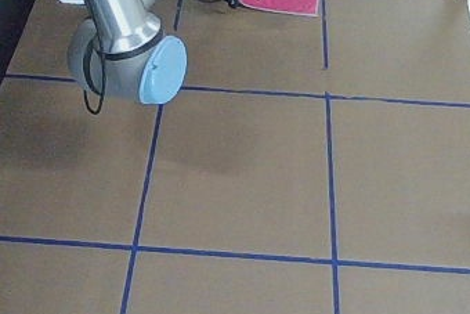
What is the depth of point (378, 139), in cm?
116.8
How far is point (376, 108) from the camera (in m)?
1.217
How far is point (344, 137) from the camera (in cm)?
116.7
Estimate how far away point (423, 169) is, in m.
1.121
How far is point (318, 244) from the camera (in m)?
1.026
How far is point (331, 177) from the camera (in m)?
1.112
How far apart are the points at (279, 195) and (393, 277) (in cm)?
27.3
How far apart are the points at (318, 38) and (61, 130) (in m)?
0.691
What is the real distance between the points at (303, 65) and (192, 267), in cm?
57.5
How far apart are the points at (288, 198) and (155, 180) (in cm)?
29.0
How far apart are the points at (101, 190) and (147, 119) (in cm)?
19.9
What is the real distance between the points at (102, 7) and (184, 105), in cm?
48.5
